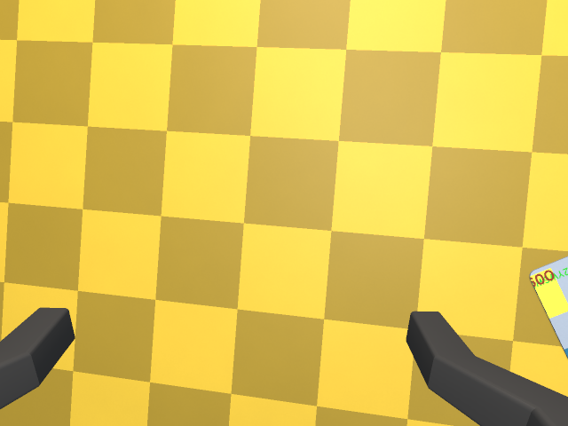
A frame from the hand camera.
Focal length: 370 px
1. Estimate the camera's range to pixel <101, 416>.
19.9 centimetres.
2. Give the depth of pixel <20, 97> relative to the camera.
20.0 centimetres.
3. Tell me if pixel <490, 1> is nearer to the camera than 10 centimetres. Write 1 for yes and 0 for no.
0
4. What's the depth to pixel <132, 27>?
19.2 centimetres.
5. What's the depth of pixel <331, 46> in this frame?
18.0 centimetres.
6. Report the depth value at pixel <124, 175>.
19.4 centimetres.
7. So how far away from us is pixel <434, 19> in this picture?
17.4 centimetres.
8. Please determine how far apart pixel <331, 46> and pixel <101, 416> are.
22.6 centimetres.
